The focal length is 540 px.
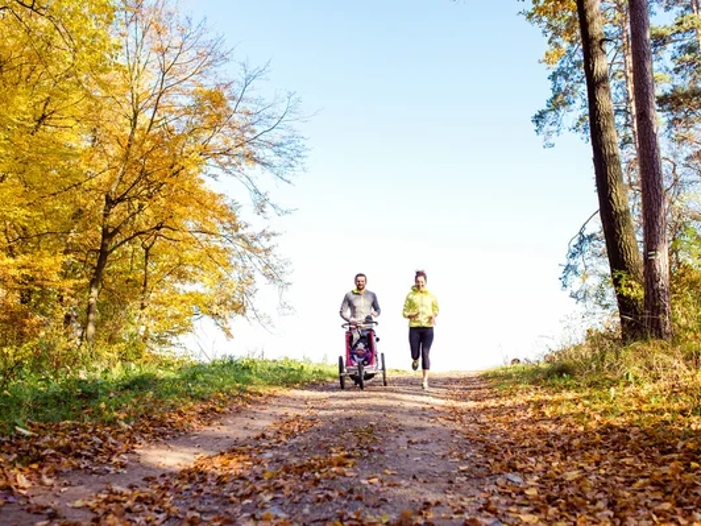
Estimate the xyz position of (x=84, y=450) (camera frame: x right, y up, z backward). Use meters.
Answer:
(-2.72, -1.92, -5.60)

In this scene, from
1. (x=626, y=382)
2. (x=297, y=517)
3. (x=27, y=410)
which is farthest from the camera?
(x=626, y=382)

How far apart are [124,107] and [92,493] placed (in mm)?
13197

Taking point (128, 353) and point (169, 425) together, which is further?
point (128, 353)

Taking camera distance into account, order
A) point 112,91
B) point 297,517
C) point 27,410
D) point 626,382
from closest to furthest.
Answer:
point 297,517
point 27,410
point 626,382
point 112,91

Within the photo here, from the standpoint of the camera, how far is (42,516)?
13.5ft

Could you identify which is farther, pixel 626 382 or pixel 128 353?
pixel 128 353

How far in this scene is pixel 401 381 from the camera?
12403mm

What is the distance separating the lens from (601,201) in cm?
1013

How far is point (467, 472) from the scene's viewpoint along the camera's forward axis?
16.6 ft

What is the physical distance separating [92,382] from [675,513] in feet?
24.3

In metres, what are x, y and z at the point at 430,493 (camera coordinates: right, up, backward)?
(0.65, -1.89, -4.42)

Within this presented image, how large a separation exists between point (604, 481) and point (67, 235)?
661 inches

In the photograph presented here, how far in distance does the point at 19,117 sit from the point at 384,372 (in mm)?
11763

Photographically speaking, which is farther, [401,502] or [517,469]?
[517,469]

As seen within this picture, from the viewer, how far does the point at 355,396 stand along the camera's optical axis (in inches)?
388

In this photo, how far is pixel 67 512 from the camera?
13.9ft

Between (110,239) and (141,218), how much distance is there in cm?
109

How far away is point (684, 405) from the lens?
19.9 feet

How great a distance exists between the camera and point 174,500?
4636mm

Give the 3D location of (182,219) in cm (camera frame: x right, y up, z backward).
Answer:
(-470, 122, -1526)

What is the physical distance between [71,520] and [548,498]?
368 cm

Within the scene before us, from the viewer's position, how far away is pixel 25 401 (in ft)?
21.3
